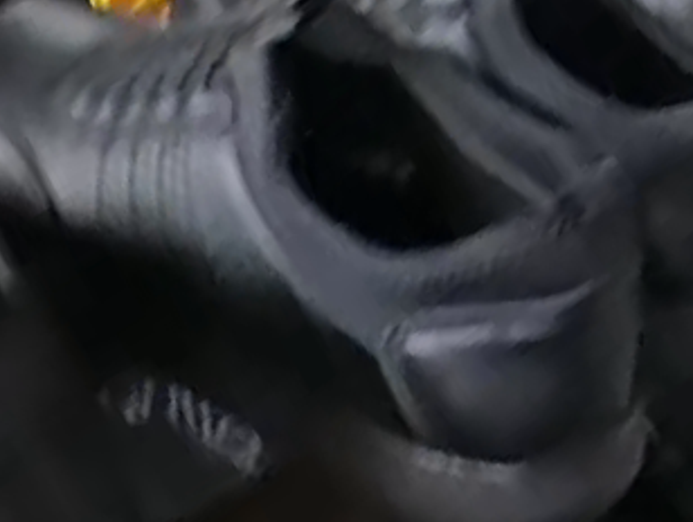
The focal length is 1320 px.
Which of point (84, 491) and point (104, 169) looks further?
point (104, 169)

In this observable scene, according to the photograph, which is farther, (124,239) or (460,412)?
(124,239)

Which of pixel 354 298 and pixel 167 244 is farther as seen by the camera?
pixel 167 244

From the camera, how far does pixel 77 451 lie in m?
0.299

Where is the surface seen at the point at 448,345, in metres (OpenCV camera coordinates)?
(0.024, 0.020, 0.308)

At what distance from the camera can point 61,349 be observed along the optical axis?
29.5cm

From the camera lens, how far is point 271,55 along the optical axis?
0.342m

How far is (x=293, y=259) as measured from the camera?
1.082 feet

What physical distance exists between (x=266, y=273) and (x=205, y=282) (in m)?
0.025

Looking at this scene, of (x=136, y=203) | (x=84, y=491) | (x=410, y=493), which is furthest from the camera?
(x=136, y=203)

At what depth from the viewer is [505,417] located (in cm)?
31.8

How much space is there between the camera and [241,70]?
0.348m

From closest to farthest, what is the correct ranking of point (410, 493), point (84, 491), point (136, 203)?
point (84, 491) < point (410, 493) < point (136, 203)

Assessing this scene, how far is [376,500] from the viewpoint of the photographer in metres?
0.339

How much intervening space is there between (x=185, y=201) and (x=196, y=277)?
0.069 feet

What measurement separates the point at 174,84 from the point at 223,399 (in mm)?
90

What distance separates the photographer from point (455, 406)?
316mm

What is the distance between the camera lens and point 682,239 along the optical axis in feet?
1.176

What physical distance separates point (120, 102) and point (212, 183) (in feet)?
0.188

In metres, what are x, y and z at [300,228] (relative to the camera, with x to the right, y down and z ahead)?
(-0.011, -0.008, 0.327)

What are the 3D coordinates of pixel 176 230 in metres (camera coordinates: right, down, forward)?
(-0.046, -0.008, 0.358)

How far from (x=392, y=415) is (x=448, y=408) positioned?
1.4 centimetres
